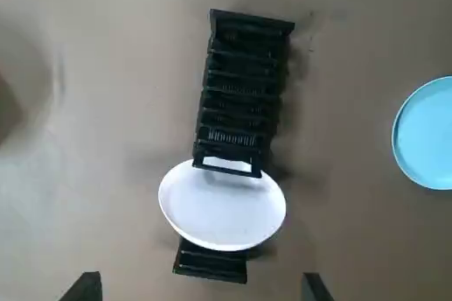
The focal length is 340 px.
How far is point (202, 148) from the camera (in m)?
0.534
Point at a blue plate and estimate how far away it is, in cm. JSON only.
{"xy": [447, 124], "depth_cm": 55.4}
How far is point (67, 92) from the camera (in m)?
0.559
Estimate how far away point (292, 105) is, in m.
0.557
